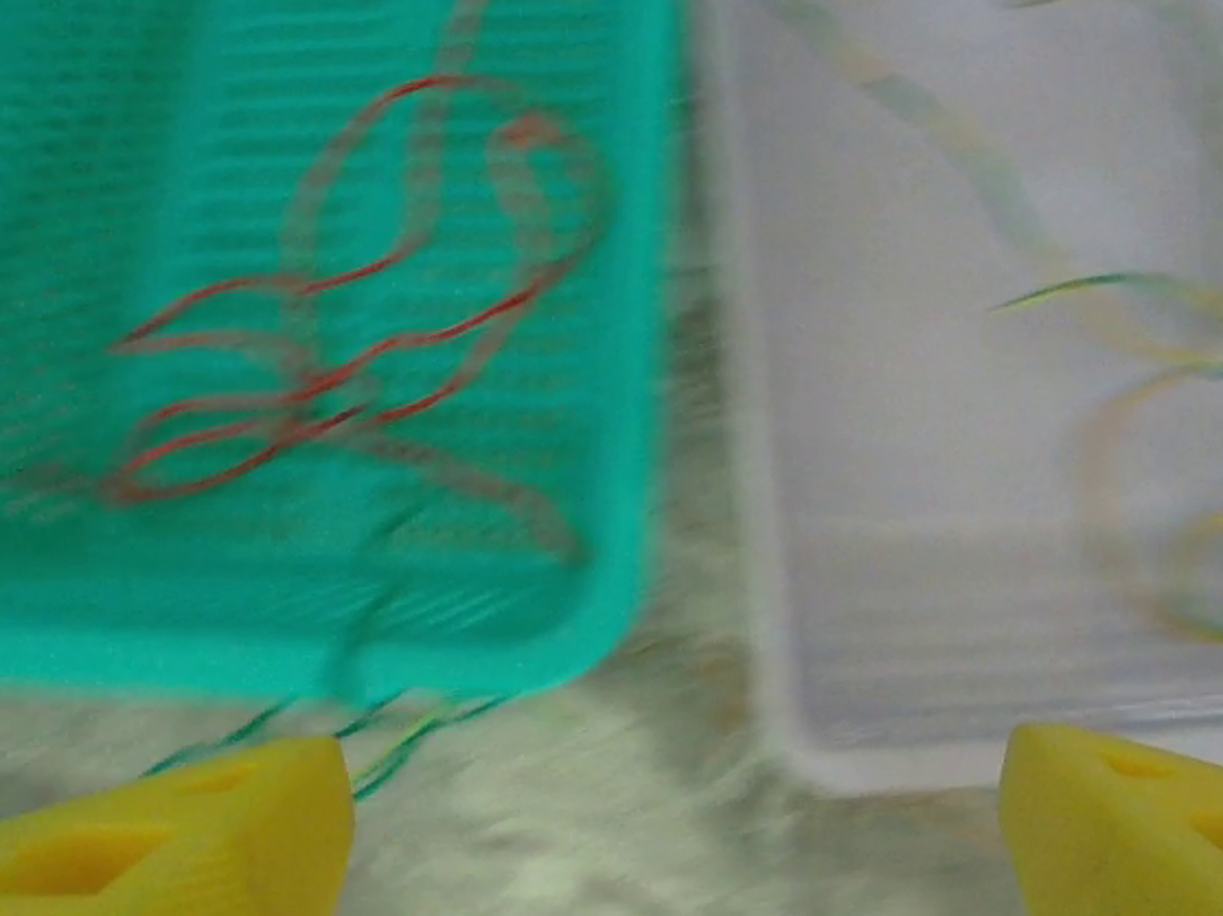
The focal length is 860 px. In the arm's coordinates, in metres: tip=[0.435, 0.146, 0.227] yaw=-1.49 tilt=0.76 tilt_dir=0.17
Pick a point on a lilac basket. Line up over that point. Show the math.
Lilac basket: at (884, 669)
Going straight down, the gripper lands at: (730, 743)
Offset right in the image ≈ 0.052 m
Offset up in the image ≈ 0.023 m
Image right, in the arm's axes = (cos(yaw), sin(yaw)) = (cos(-1.49), sin(-1.49)) = (0.081, -0.997)
Image up, in the arm's axes = (-sin(yaw), cos(yaw)) = (0.997, 0.081)
Move = offset right × image right + offset up × image up = 0.052 × (0.081, -0.997) + 0.023 × (0.997, 0.081) = (0.027, -0.050) m
New position = tip + move = (0.435, 0.146) + (0.027, -0.050) = (0.462, 0.096) m
Distance to move = √(0.027² + (-0.050)²) = 0.057 m
Already lined up (within 0.02 m)? 0.057 ≥ 0.02, so no
